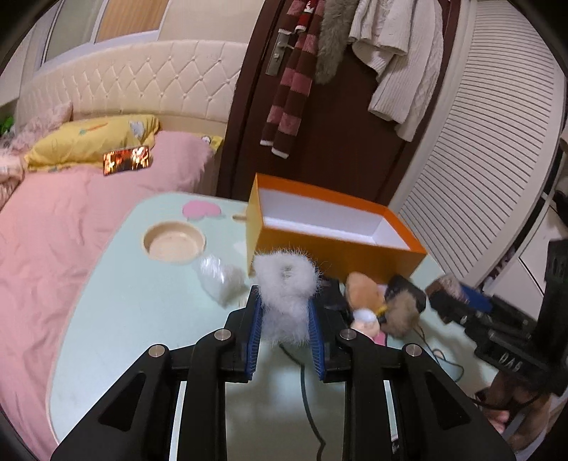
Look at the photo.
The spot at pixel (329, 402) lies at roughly 13.8 centimeters from the camera.
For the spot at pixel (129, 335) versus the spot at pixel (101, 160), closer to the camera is the spot at pixel (129, 335).
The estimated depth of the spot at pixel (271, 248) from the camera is 21.1 centimeters.
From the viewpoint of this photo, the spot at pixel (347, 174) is 90.8 centimeters away.
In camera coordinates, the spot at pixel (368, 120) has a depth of 74.8 centimeters.
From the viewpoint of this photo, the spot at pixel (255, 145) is 83.0 centimeters away.
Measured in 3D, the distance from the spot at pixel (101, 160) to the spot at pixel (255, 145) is 59.0 centimeters.
